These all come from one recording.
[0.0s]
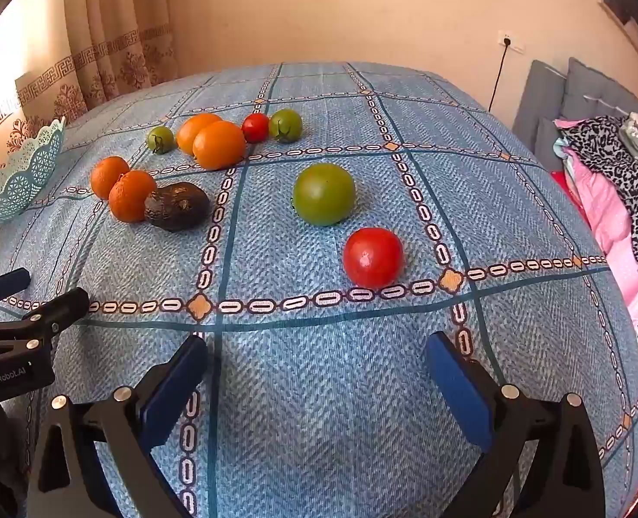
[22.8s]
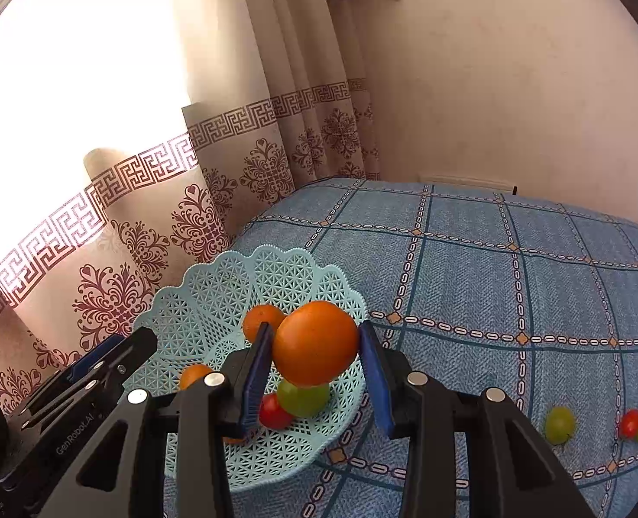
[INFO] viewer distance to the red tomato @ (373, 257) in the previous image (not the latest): 111 millimetres
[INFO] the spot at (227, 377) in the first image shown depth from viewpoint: 100 millimetres
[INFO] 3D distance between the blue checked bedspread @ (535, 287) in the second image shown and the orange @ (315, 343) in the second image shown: 253 millimetres
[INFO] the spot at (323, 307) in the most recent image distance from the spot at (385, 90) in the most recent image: 993 millimetres
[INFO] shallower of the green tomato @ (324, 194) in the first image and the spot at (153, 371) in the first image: the spot at (153, 371) in the first image
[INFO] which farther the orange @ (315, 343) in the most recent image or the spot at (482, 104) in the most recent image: the spot at (482, 104) in the most recent image
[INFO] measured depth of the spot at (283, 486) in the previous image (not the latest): 72 millimetres
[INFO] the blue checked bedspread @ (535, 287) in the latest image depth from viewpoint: 210 millimetres
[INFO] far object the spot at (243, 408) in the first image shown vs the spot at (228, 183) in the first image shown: the spot at (228, 183) in the first image shown
